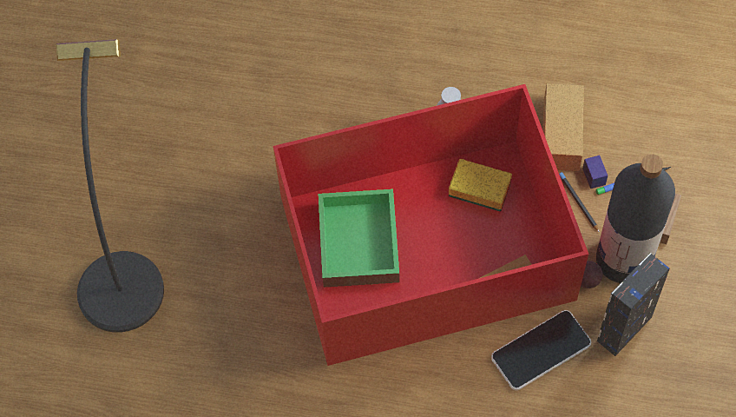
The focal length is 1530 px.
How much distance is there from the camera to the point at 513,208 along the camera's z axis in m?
2.446

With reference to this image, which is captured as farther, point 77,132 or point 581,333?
point 77,132

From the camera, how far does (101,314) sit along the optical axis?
2364 millimetres

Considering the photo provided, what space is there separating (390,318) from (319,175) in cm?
30.4

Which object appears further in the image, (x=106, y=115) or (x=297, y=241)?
(x=106, y=115)

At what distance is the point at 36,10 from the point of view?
104.06 inches

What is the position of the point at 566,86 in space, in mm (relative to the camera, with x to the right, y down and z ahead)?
(322, -198, 2488)

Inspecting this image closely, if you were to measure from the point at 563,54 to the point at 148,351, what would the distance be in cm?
85.1

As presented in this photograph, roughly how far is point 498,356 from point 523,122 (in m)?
0.371

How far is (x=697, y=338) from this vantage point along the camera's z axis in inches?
92.23

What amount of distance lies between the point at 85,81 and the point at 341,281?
0.503m

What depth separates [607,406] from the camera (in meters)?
2.297

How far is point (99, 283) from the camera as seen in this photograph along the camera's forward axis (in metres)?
2.387

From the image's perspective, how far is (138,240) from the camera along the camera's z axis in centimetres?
244.0

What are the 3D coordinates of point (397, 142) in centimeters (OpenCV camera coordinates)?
(4.7, -10.3, 240.0)

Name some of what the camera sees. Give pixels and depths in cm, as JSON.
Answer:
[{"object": "pencil", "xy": [578, 201], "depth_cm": 244.5}, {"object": "tray", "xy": [358, 238], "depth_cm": 242.6}]

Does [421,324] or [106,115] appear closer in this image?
[421,324]

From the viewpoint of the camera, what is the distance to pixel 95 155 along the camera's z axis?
2.511 metres
